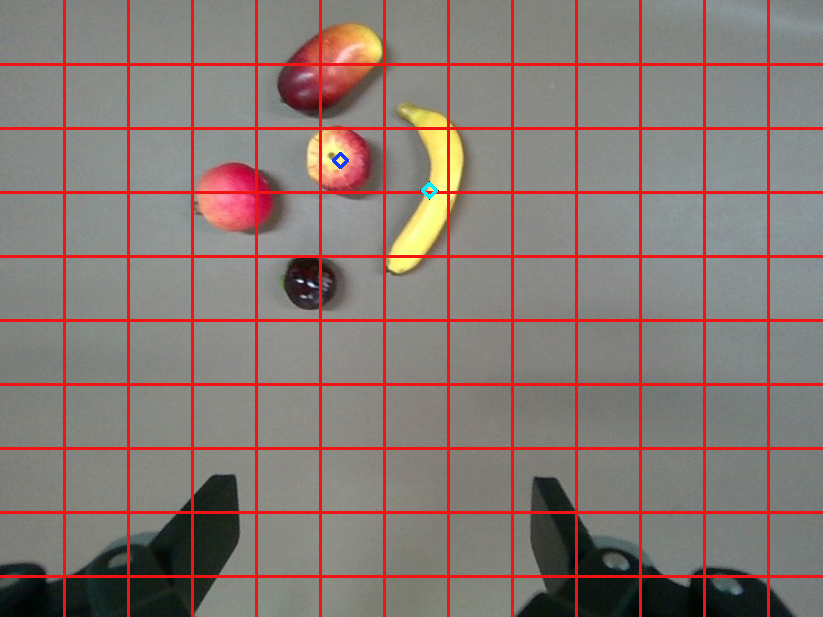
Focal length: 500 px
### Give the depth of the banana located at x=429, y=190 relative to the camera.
549 mm

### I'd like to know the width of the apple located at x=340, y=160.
66 mm

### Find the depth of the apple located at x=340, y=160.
519 mm

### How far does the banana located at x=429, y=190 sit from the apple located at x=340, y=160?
101 mm

